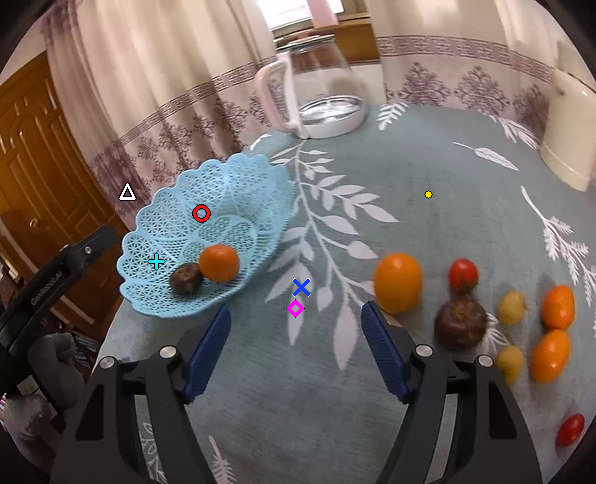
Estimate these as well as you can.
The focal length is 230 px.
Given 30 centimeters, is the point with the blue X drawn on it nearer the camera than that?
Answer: Yep.
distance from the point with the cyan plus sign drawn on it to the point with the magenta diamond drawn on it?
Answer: 18.3 centimeters.
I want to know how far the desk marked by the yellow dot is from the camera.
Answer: 21.8 centimeters.
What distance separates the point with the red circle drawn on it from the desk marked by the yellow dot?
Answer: 28.3 centimeters.
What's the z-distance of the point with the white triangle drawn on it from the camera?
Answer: 110.9 centimeters.
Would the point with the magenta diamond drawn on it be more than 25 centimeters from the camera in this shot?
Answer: Nope.
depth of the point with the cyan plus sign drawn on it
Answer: 24.3 centimeters.
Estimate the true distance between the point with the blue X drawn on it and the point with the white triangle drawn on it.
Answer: 143.2 centimeters.
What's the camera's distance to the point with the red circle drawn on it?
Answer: 29.0 centimeters.
